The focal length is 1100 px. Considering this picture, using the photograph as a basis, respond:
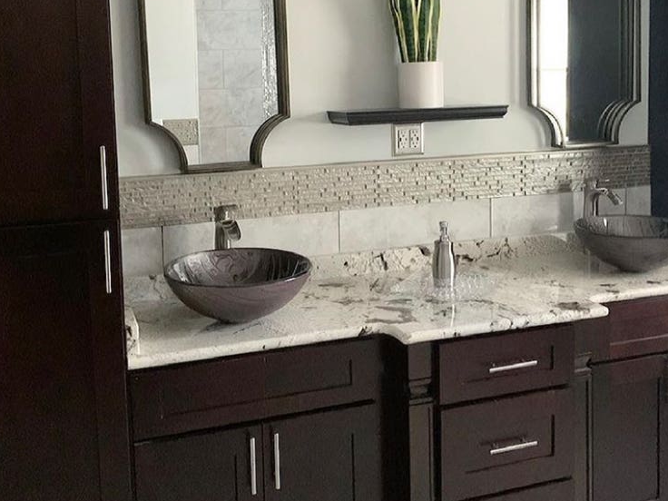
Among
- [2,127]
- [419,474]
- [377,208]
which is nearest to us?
[2,127]

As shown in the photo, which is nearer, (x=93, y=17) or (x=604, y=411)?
(x=93, y=17)

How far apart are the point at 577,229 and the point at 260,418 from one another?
4.11 ft

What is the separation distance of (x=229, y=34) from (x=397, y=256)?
33.3 inches

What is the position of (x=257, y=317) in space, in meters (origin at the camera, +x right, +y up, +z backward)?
(-0.19, -0.17, -2.79)

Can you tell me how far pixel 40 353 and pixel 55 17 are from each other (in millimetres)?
728

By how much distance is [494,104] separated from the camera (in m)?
3.47

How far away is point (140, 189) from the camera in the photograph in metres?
3.07

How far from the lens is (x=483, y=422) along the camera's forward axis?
9.28ft

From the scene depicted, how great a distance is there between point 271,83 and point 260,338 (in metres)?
0.85

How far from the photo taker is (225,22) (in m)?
3.10

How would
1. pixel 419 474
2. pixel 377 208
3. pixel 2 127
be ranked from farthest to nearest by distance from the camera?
pixel 377 208, pixel 419 474, pixel 2 127

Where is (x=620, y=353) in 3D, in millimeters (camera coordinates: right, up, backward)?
(816, -294, -3090)

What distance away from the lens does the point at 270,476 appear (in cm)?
274

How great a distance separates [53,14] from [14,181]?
36 centimetres

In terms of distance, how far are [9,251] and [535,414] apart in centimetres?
139

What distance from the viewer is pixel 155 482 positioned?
8.65 feet

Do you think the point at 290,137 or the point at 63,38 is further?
the point at 290,137

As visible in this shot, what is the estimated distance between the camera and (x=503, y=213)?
139 inches

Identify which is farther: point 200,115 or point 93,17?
point 200,115

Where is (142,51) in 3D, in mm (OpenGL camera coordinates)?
(-525, 546, -3028)

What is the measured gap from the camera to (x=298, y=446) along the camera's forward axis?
2750 millimetres

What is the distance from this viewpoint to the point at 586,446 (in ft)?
9.88
